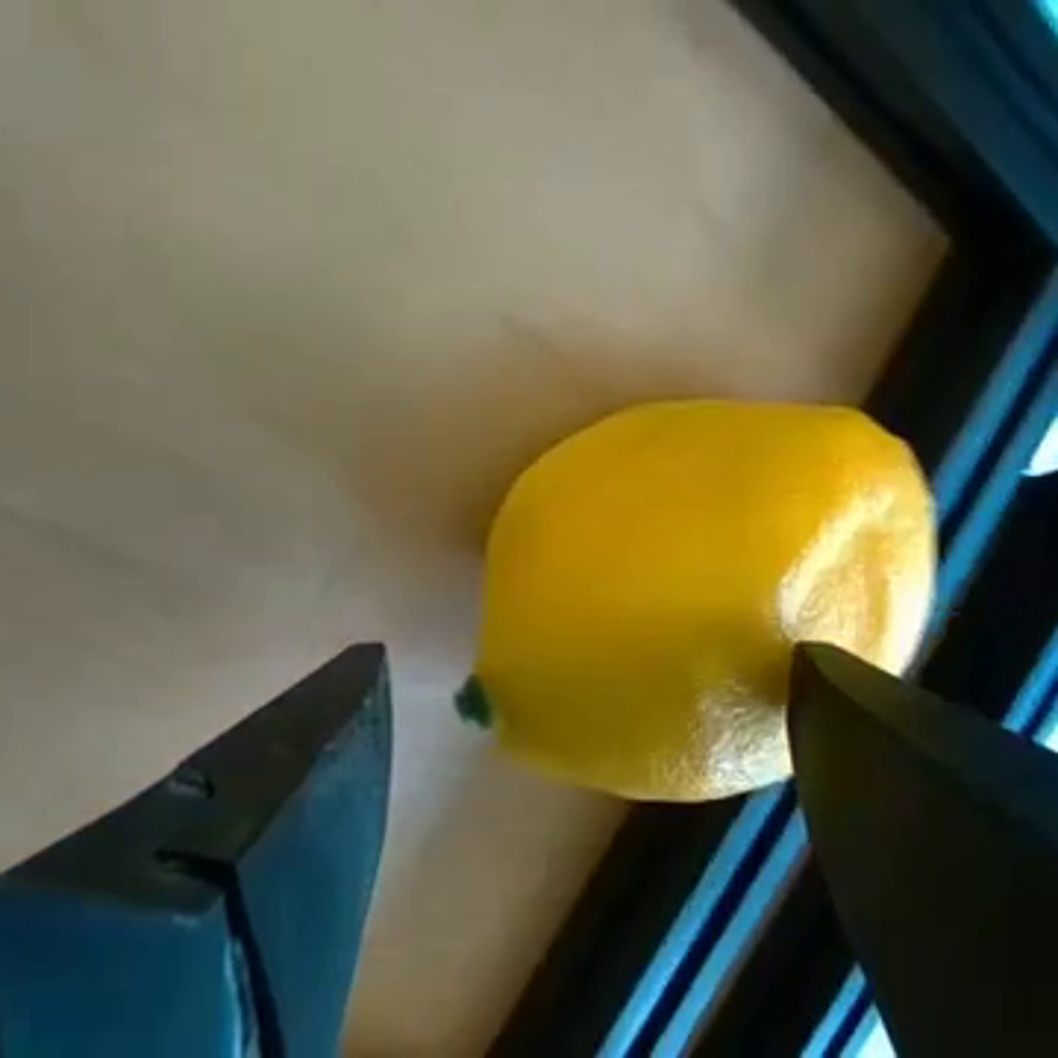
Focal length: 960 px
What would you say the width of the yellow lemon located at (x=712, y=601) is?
around 5.8 cm

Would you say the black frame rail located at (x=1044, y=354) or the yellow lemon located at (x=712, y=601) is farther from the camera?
the black frame rail

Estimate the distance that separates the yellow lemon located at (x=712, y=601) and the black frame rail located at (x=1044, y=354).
around 8.7 cm

